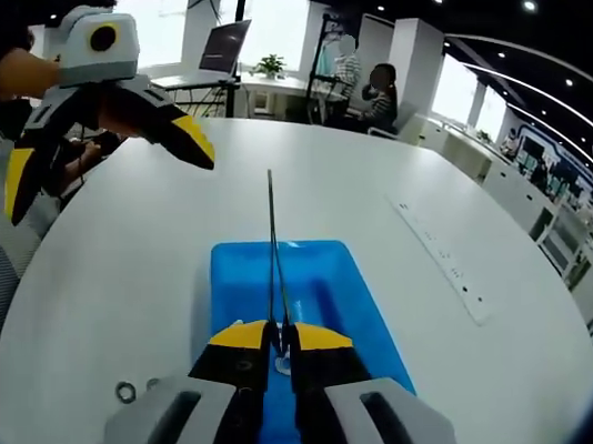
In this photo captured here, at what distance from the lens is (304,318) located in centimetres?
20.3

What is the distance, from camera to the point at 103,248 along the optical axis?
0.206 metres

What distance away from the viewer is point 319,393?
0.187 ft

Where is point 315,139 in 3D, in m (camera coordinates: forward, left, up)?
(0.637, -0.057, 0.234)

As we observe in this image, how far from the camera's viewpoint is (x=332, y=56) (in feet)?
5.015

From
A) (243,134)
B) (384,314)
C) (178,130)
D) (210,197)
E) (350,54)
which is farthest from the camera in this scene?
(350,54)

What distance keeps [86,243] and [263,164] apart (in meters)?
0.339

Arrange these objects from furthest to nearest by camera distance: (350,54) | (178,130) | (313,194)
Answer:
(350,54)
(313,194)
(178,130)

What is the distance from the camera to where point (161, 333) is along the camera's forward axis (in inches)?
6.26

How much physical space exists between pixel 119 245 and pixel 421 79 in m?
4.527

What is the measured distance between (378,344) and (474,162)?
131.51 inches

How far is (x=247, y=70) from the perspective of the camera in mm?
3416

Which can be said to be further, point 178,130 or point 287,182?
point 287,182

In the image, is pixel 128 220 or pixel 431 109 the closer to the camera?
pixel 128 220

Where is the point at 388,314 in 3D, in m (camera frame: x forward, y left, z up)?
(0.222, -0.098, -0.098)

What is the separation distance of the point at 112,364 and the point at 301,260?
0.651ft

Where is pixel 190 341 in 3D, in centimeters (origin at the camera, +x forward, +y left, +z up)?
(16.2, 8.6, -10.0)

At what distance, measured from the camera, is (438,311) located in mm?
232

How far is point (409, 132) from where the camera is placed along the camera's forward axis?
10.256ft

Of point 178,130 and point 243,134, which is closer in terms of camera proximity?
point 178,130

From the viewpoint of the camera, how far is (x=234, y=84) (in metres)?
0.722

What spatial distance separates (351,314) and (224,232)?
0.569ft

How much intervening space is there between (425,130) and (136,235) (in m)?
3.571
